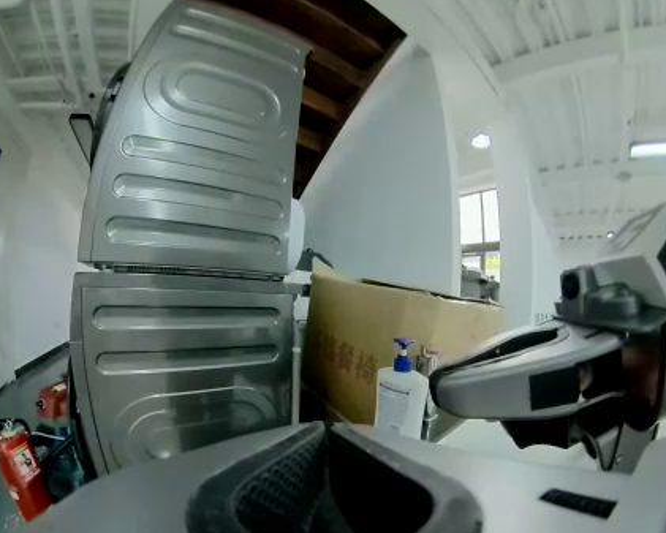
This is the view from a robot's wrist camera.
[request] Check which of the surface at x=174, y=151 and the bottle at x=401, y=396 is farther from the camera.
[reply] the surface at x=174, y=151
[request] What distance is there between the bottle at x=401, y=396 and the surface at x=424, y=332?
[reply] It's about 24.0 cm.
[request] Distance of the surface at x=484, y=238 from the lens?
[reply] Roughly 644.5 cm.
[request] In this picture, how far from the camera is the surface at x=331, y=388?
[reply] 73.2 cm, roughly.
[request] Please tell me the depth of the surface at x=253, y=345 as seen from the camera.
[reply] Roughly 52.7 cm.
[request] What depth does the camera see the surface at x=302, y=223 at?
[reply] Estimated at 68.6 cm.
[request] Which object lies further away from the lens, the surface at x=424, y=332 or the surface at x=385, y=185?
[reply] It's the surface at x=385, y=185.
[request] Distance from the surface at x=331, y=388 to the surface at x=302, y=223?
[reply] My estimate is 54.0 cm.
